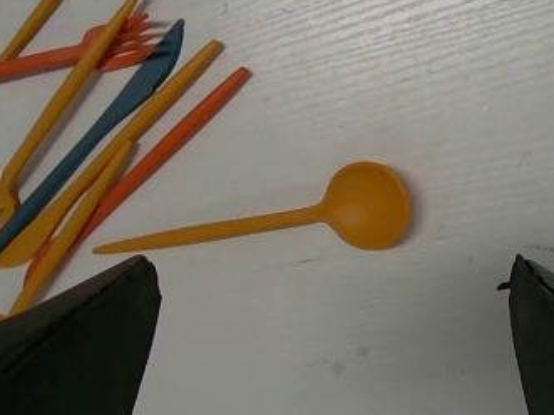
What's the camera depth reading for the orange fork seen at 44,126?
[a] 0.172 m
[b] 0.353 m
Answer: [b] 0.353 m
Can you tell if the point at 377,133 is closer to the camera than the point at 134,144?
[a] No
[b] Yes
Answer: [b] Yes
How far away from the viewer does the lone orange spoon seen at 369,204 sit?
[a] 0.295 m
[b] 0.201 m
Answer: [a] 0.295 m
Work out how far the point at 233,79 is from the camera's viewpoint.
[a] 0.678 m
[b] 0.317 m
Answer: [b] 0.317 m
